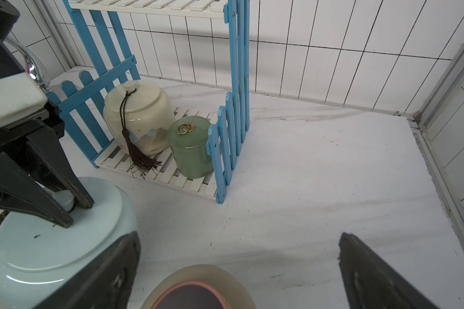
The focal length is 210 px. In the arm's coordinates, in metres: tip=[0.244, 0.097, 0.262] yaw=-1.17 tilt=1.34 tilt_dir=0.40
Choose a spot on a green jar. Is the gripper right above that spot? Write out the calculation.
Green jar: pixel (190, 147)
Spot straight below the gripper: below the picture
Offset right in the picture: about -0.085 m
Offset up in the picture: about 0.207 m
Picture right, in the arm's axes = (cos(yaw), sin(yaw)) = (cos(-1.17), sin(-1.17)) = (0.390, -0.921)
Picture up, in the arm's axes = (-sin(yaw), cos(yaw)) = (0.921, 0.390)
Move = offset right * picture right + offset up * picture up = -0.085 * (0.390, -0.921) + 0.207 * (0.921, 0.390) = (0.157, 0.159) m
New position = tip + move = (0.244, 0.097) + (0.157, 0.159) = (0.401, 0.256) m
Length of the move = sqrt(0.157^2 + 0.159^2) = 0.223 m
Lined up (within 0.02 m)? 0.223 >= 0.02, so no
